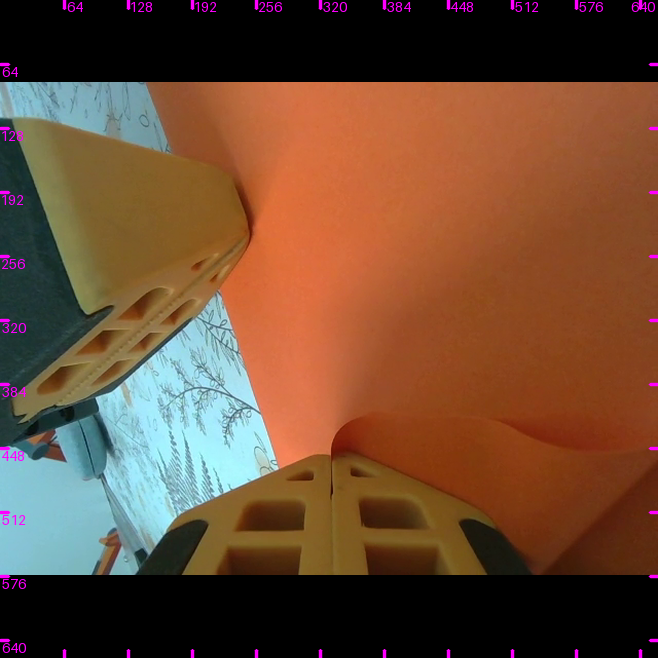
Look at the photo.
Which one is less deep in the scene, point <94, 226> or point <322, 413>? point <94, 226>
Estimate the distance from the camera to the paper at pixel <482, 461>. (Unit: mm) 65 mm
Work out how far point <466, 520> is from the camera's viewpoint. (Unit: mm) 64 mm
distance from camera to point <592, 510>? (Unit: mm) 54 mm
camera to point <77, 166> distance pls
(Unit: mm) 69 mm
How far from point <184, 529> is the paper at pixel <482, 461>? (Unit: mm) 48 mm
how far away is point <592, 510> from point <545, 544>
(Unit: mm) 11 mm
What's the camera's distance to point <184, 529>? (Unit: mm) 62 mm
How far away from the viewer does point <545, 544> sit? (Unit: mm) 60 mm
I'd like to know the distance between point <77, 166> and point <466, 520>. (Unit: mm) 87 mm
